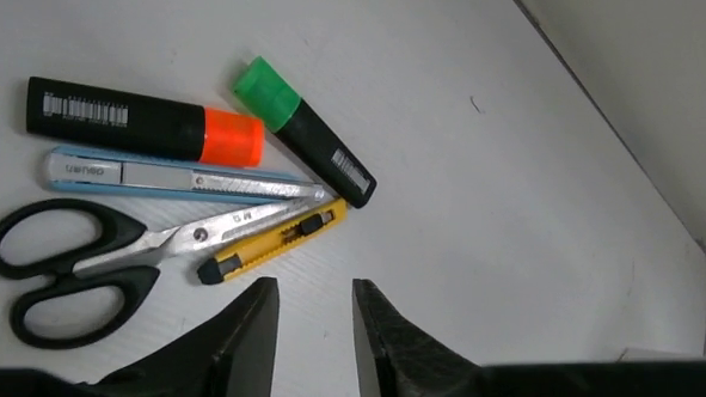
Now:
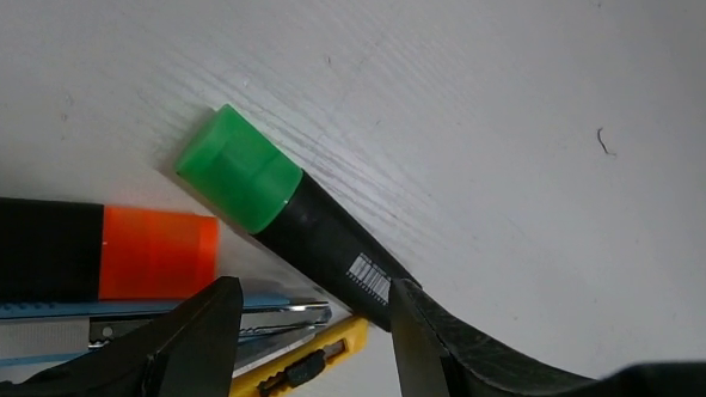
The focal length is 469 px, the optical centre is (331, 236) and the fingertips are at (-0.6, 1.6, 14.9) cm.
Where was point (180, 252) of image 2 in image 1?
[244, 140]
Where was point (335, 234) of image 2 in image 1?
[321, 136]
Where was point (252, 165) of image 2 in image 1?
[272, 91]
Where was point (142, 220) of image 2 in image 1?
[224, 119]
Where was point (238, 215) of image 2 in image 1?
[266, 122]
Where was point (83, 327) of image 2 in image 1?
[189, 175]
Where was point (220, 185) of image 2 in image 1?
[256, 101]
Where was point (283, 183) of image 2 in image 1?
[289, 104]
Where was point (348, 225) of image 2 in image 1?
[329, 133]
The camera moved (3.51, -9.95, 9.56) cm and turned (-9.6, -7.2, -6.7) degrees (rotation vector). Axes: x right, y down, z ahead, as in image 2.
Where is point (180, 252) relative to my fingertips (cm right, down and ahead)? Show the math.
In image 1: (244, 140)
Lens distortion: small
Corrected for the turn = (244, 140) rotated by (9.6, 7.2, 6.7) degrees = (318, 50)
Disparity in y = 50 − 252 = -202 px
Pixels from centre = 50 − 236 = -186 px
Depth = (focal length × move down − pixels from centre × move ahead) ÷ disparity = (469 × (-9.95) − (-186) × 9.56) ÷ (-202) = (-4666.55 − (-1778.16)) ÷ (-202) = -2888.39 ÷ (-202) = 14.3 cm
Right of the camera = (x − centre x) × depth ÷ focal length = (180 − 331) × 14.3 ÷ 469 = -4.6 cm
Down from the camera = (y − centre y) × depth ÷ focal length = (252 − 236) × 14.3 ÷ 469 = 0.5 cm
Offset = (right, down, depth) − fingertips = (-4.6, 0.5, 14.3) − (-0.6, 1.6, 14.9) = (-4.0, -1.1, -0.6) cm
Between the fingers? maybe
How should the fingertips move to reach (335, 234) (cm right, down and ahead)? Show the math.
In image 1: (321, 136)
Lens distortion: small
Corrected for the turn = (321, 136) rotated by (9.6, 7.2, 6.7) degrees = (398, 52)
Disparity in y = 52 − 234 = -182 px
Pixels from centre = 52 − 236 = -184 px
Depth = (focal length × move down − pixels from centre × move ahead) ÷ disparity = (469 × (-9.95) − (-184) × 9.56) ÷ (-182) = (-4666.55 − (-1759.04)) ÷ (-182) = -2907.51 ÷ (-182) = 16.0 cm
Right of the camera = (x − centre x) × depth ÷ focal length = (335 − 331) × 16.0 ÷ 469 = 0.1 cm
Down from the camera = (y − centre y) × depth ÷ focal length = (234 − 236) × 16.0 ÷ 469 = -0.1 cm
Offset = (right, down, depth) − fingertips = (0.1, -0.1, 16.0) − (-0.6, 1.6, 14.9) = (0.7, -1.7, 1.1) cm
Between the fingers? no
